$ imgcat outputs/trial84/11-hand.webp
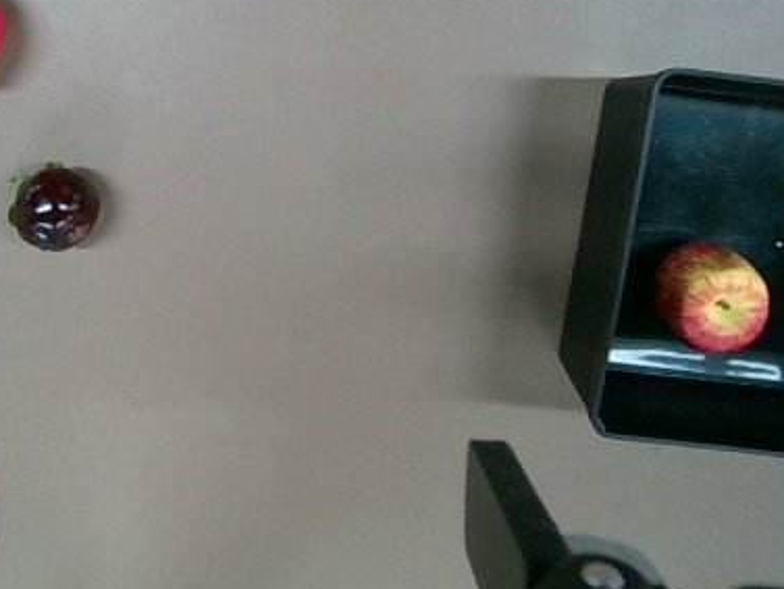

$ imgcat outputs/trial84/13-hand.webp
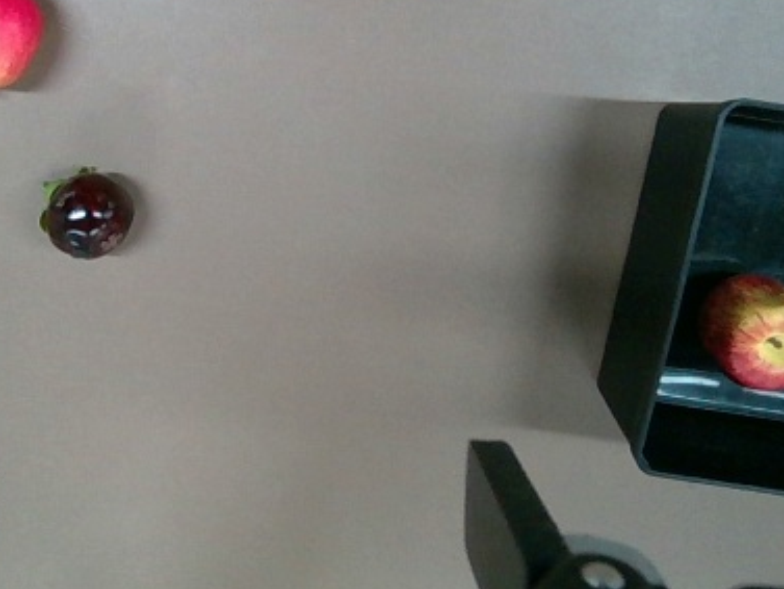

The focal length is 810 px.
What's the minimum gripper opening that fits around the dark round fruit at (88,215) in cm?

The dark round fruit at (88,215): about 5.8 centimetres.

